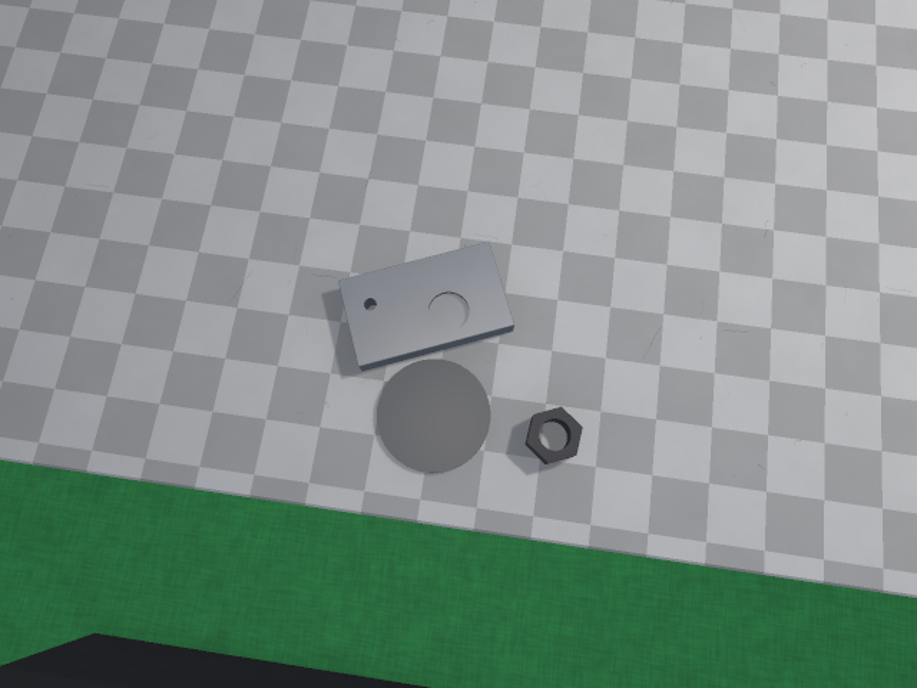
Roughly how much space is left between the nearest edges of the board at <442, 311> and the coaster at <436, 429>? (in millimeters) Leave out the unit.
5
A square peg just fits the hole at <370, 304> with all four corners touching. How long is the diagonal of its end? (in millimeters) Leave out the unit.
10
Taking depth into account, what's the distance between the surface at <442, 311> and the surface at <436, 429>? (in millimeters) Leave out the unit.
94
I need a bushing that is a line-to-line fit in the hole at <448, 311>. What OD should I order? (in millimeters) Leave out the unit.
33
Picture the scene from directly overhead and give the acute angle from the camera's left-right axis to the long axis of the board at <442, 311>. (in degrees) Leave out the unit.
15
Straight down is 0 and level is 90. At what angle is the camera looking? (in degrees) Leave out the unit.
14
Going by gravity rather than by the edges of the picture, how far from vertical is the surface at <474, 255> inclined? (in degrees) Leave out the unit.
90
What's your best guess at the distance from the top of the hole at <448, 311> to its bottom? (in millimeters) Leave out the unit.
4
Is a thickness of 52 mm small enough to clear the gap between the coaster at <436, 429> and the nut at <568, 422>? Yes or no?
no
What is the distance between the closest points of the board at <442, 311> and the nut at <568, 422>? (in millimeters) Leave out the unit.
72
